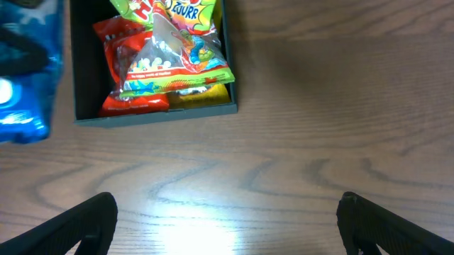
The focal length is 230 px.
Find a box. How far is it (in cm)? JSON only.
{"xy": [93, 81], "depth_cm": 32.2}
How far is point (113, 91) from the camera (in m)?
0.305
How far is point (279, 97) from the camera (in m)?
0.341
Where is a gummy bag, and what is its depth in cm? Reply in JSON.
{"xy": [179, 63], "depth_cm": 25.5}
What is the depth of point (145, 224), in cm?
33.8
